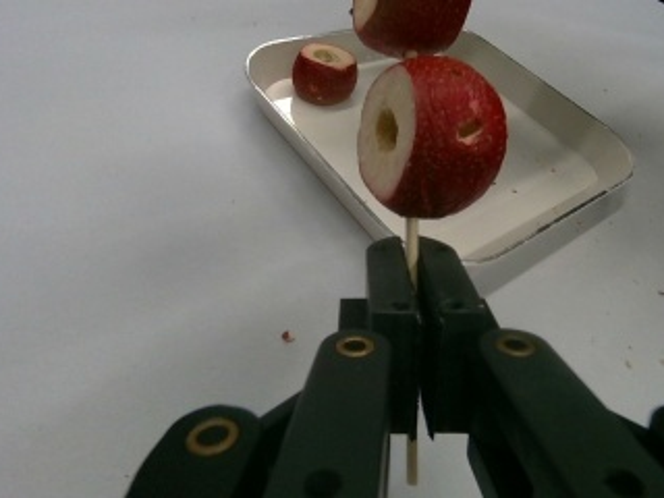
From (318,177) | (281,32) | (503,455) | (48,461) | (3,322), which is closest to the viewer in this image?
(503,455)

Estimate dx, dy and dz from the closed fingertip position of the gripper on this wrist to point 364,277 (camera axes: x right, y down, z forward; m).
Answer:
(-0.005, 0.004, 0.048)

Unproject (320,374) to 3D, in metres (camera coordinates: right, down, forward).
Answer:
(-0.002, 0.018, 0.064)

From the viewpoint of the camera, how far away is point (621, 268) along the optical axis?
183 mm

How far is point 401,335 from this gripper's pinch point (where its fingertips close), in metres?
0.037

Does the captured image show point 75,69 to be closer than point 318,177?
No

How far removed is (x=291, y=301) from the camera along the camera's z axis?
0.149 metres

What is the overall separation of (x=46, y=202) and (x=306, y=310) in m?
0.098

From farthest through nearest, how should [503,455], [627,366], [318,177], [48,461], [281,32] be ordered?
[281,32] → [318,177] → [627,366] → [48,461] → [503,455]

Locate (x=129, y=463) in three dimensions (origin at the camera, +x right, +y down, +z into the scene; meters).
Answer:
(-0.050, 0.053, 0.113)

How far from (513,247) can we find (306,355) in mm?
81

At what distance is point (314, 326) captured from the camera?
0.473ft

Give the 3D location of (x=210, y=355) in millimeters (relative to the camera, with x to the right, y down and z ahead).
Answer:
(-35, 31, 133)

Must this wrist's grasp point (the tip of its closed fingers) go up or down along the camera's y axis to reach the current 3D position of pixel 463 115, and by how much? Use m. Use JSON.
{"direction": "up", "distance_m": 0.027}

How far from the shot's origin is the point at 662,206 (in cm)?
21.6

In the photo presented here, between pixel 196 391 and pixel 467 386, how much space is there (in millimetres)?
82

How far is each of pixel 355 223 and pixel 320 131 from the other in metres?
0.054

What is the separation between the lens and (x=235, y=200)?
0.174 metres

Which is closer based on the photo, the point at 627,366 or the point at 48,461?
the point at 48,461

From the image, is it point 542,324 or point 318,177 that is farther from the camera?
point 318,177

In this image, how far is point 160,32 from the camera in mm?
242

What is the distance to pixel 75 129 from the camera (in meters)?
0.185

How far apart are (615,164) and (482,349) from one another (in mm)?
196

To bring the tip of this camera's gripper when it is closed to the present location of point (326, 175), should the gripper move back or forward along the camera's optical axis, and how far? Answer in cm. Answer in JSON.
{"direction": "forward", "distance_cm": 6.0}

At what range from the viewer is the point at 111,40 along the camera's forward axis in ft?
0.752

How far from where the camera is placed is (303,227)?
0.171 meters

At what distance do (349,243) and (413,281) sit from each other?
0.262 ft
